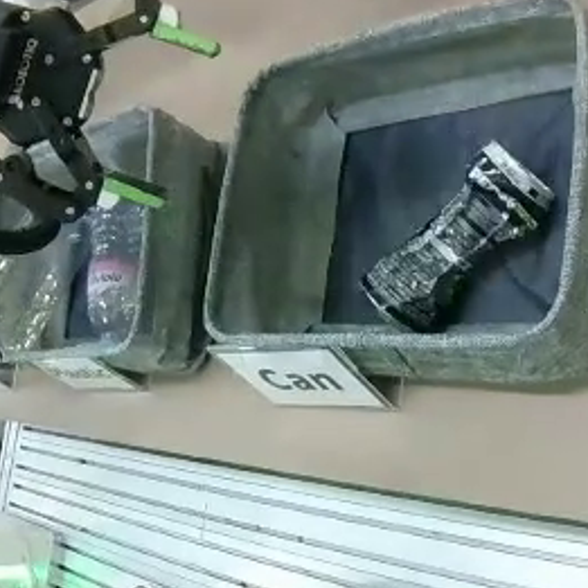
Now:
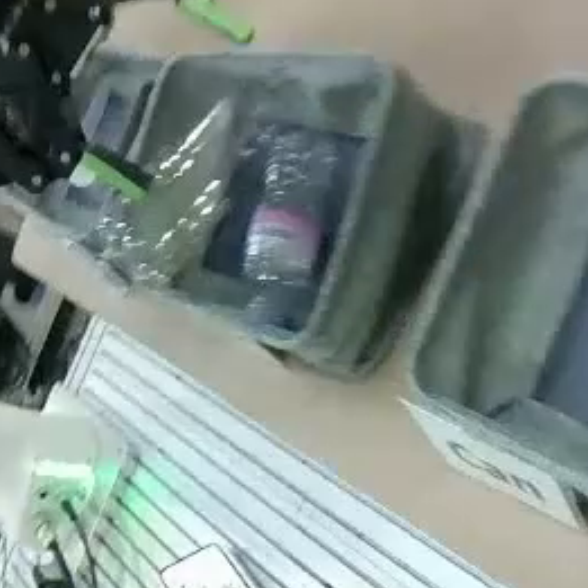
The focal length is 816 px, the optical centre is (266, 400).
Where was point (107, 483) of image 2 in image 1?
[43, 576]
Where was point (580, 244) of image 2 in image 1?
[330, 193]
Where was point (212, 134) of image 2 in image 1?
hidden
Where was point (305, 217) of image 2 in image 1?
[126, 259]
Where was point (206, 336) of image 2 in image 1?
[80, 394]
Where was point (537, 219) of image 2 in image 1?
[292, 187]
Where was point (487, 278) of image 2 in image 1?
[259, 239]
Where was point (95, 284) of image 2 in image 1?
out of view
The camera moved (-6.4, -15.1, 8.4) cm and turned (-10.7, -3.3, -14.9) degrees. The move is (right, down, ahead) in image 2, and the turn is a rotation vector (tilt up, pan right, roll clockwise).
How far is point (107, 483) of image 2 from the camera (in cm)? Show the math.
Same point in image 1: (43, 576)
Lens distortion: too large to triangulate
Depth: about 103.6 cm
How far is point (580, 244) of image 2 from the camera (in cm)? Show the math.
Same point in image 1: (330, 193)
Lens distortion: too large to triangulate
Depth: about 50.2 cm
